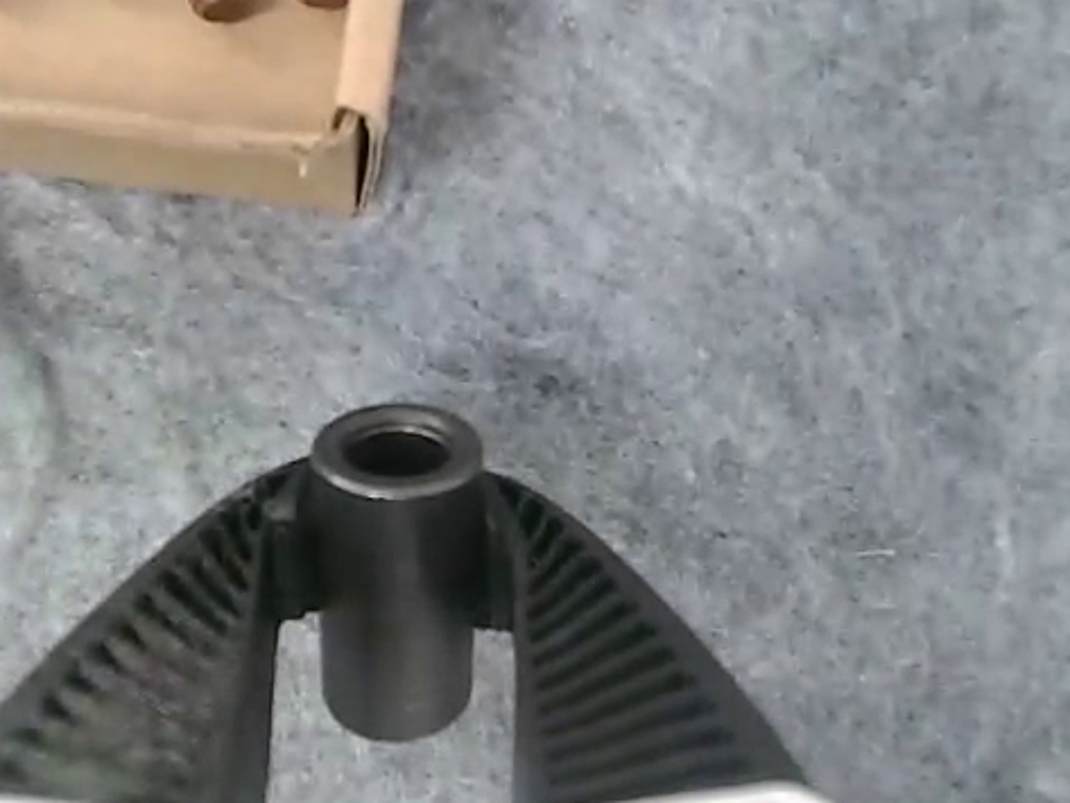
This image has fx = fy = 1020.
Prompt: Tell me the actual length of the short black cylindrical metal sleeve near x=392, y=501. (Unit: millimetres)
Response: About 41mm.

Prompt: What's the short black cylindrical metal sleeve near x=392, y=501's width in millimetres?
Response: About 19mm.

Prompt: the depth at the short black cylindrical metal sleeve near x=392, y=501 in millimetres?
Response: About 110mm.

